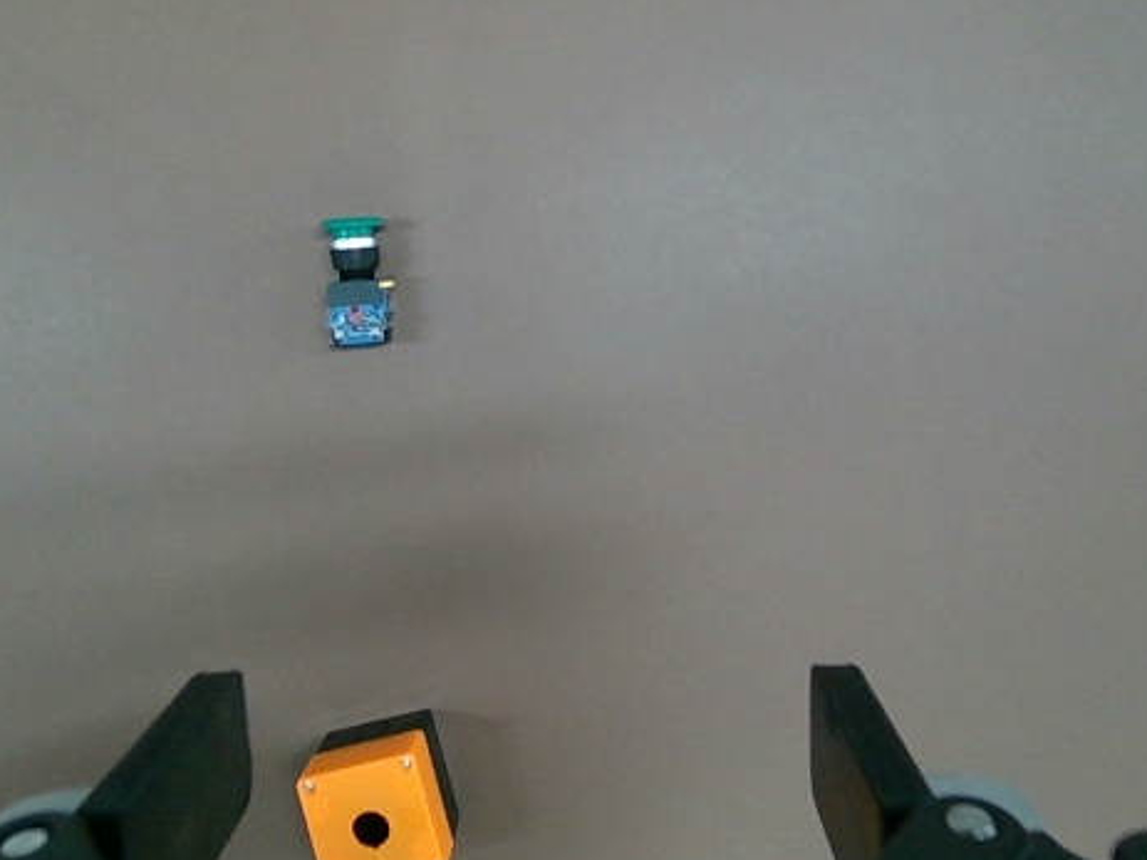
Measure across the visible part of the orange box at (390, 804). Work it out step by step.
Physical size ~ 8.5 cm
Endpoints: (309, 827), (450, 789)
Size in the image = sqrt((450 - 309)**2 + (827 - 789)**2) = 146 px
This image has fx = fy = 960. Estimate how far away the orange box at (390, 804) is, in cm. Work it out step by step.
Distance = focal length * physical size / size in the image = 960 * 8.5 / 146 = 55.9 cm
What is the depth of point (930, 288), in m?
0.606
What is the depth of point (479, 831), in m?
0.624
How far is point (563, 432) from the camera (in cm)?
61.2
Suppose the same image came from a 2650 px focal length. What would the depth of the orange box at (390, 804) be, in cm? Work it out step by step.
Distance = focal length * physical size / size in the image = 2650 * 8.5 / 146 = 154.3 cm
